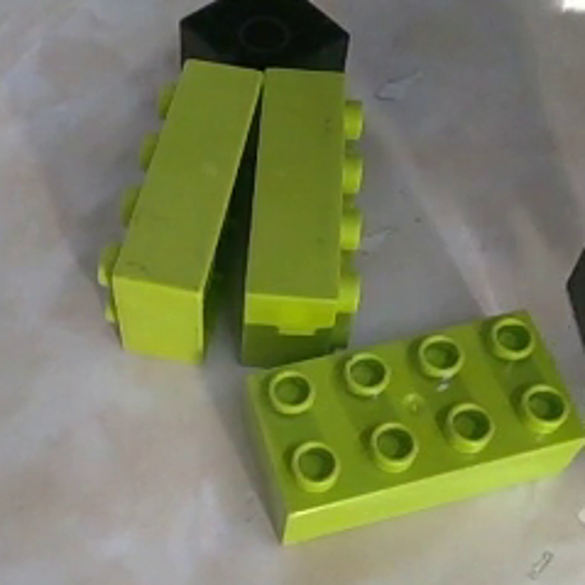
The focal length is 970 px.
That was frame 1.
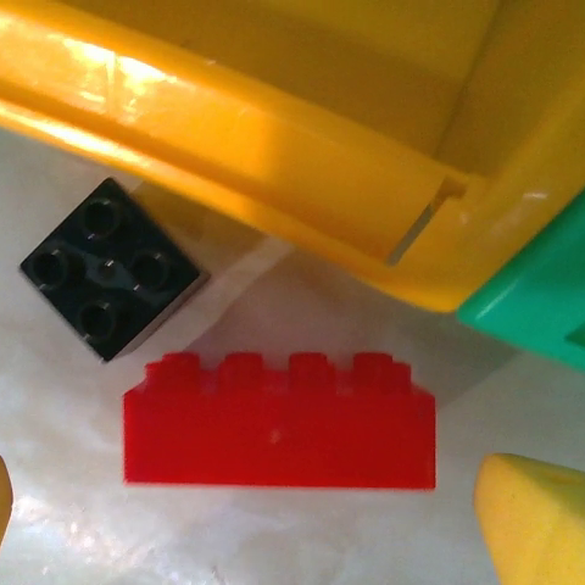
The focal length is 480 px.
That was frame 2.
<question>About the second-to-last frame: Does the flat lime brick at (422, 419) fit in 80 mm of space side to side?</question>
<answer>Yes.</answer>
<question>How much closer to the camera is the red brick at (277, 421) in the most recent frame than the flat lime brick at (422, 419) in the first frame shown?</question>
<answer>96 mm.</answer>
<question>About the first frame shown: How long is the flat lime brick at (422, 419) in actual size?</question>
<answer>64 mm.</answer>
